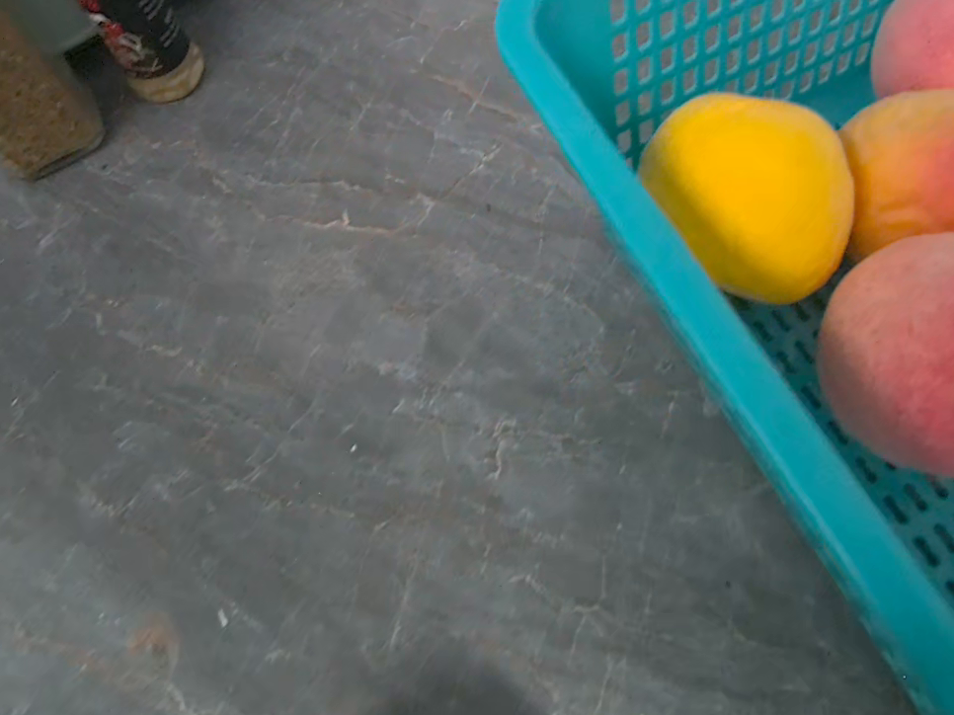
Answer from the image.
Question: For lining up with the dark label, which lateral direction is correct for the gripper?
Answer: Left.

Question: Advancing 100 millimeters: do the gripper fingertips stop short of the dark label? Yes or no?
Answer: Yes.

